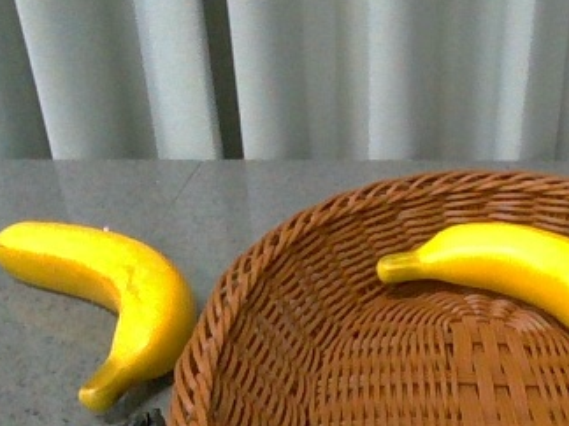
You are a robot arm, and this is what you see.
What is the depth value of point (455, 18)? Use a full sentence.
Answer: The camera is separated from point (455, 18) by 60.4 cm.
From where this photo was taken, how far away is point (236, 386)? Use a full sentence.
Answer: The scene depth at point (236, 386) is 27.8 cm.
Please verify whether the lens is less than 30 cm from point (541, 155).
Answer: Nope.
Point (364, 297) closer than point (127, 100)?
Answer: Yep.
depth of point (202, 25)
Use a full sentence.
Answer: Seen from the camera, point (202, 25) lies at a depth of 60.5 cm.
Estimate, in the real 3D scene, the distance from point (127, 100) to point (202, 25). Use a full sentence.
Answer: From point (127, 100) to point (202, 25) it is 12.4 cm.
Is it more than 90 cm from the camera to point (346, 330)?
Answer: Nope.
